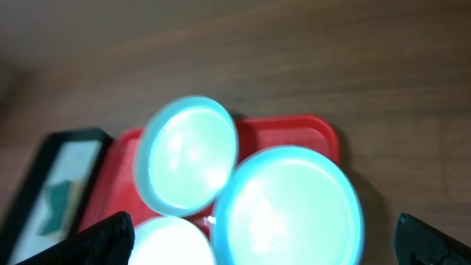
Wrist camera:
From the current fingertip position, the plate near [287, 232] is reached by moving 2.7 cm to the right, 17.7 cm down and 16.7 cm forward.
The along-axis distance from the fingertips to the red tray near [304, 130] works out to 27.1 cm.
The lateral move that lines the hand up with the red tray is 5.5 cm to the right.
